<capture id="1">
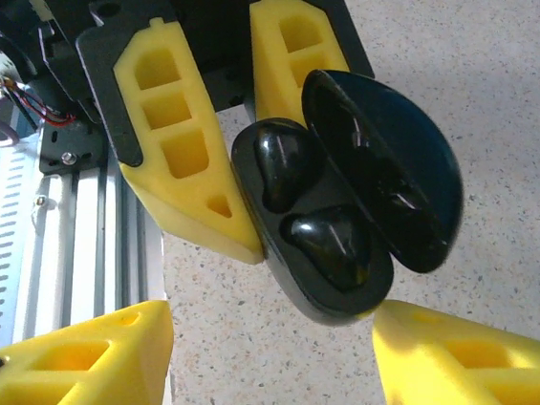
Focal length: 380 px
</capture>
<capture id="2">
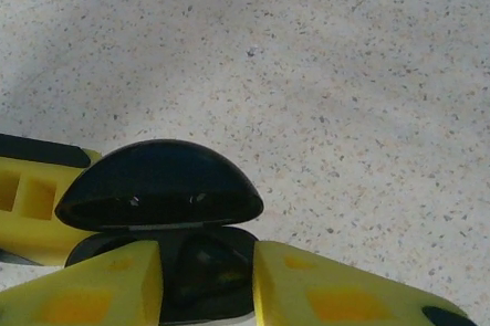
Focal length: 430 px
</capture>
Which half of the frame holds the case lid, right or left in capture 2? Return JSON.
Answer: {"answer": "left"}
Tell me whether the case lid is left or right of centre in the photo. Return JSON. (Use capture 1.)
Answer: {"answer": "right"}
